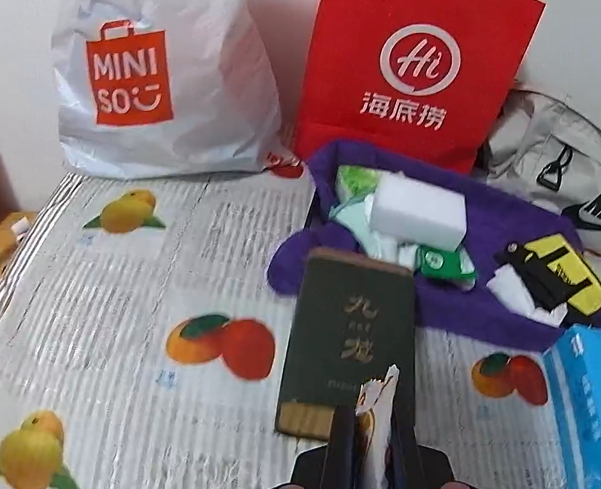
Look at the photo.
* **sensor-to-point x=447, y=8 distance:** 329 millimeters
* **dist point x=447, y=8 to point x=48, y=268:** 454 millimeters
* **closer to camera (point x=592, y=48 vs point x=184, y=278):** point x=184, y=278
* **point x=521, y=7 depth:** 315 millimeters
* **point x=81, y=209 depth (from camera):** 369 millimeters
